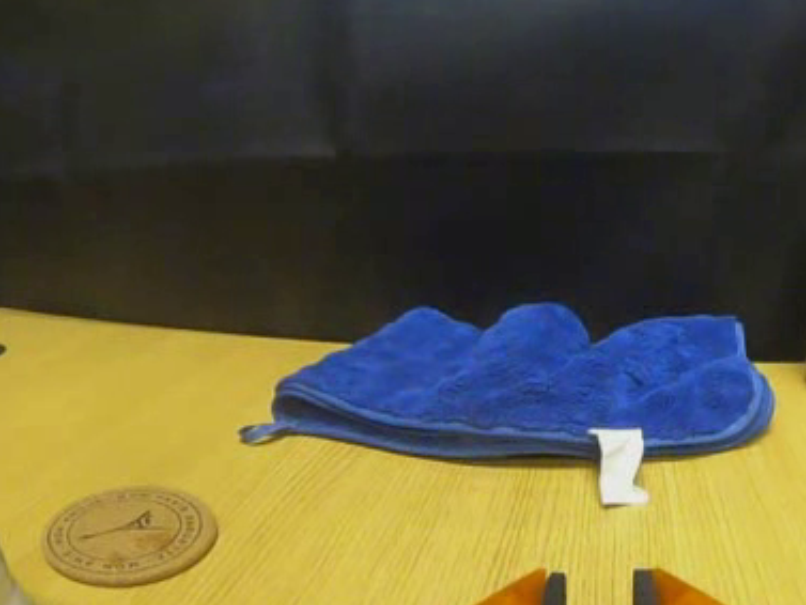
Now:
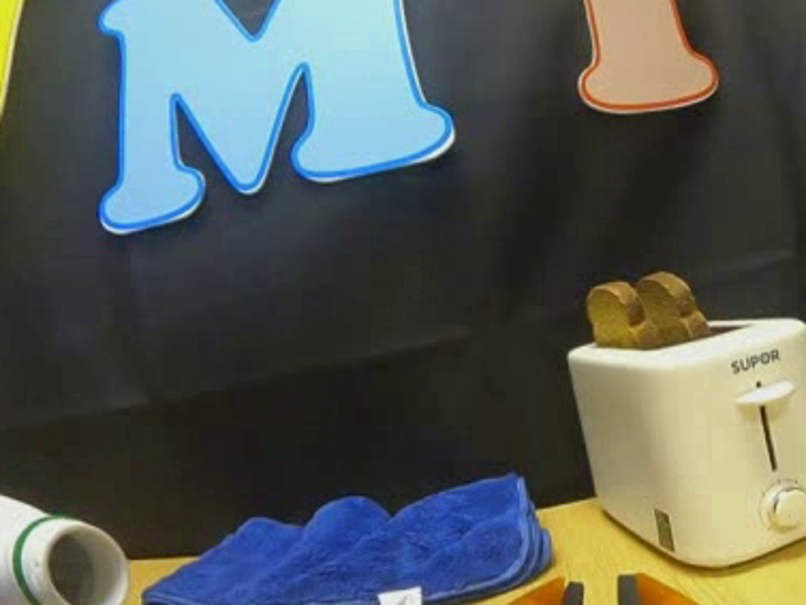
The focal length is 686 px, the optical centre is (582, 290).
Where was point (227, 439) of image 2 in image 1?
[415, 215]
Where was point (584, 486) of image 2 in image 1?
[796, 353]
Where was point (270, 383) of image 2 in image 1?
[484, 163]
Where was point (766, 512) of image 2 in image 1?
out of view
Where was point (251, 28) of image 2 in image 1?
out of view
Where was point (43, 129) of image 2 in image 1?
out of view
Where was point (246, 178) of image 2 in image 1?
out of view
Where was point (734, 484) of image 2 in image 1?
out of view
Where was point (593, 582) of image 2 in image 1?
out of view
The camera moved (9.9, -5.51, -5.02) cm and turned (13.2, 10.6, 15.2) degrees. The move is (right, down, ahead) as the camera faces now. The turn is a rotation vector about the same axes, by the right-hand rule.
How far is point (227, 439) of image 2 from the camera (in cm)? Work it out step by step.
Same point in image 1: (415, 215)
Lens distortion: too large to triangulate
Estimated depth ≈ 59.4 cm
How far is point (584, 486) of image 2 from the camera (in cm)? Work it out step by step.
Same point in image 1: (796, 353)
Lens distortion: too large to triangulate
Estimated depth ≈ 65.8 cm
